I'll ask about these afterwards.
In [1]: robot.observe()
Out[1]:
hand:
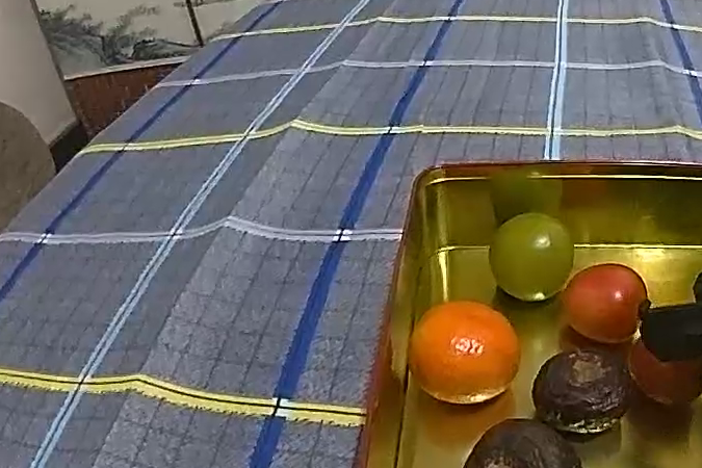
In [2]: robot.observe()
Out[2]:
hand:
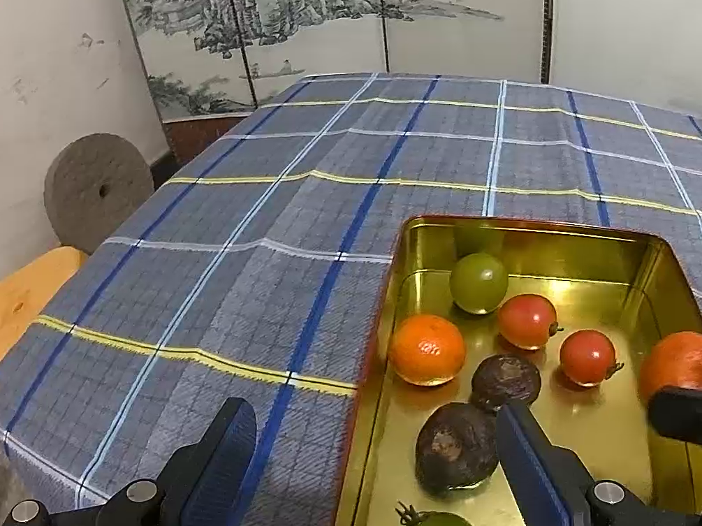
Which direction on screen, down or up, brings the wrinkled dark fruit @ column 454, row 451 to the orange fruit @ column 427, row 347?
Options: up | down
up
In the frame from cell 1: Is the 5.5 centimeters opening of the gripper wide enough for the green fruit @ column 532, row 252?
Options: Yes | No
Yes
